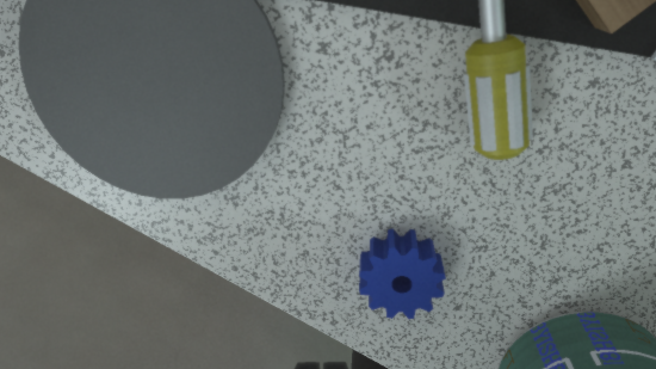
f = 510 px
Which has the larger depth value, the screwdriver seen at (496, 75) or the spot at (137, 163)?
The spot at (137, 163).
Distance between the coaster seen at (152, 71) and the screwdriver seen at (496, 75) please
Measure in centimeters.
12.3 centimeters.
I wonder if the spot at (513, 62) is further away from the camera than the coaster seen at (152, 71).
No.
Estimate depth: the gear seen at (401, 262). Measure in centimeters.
20.6 centimeters.
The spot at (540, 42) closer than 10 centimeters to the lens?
No.
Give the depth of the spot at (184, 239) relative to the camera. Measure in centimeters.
22.8 centimeters.
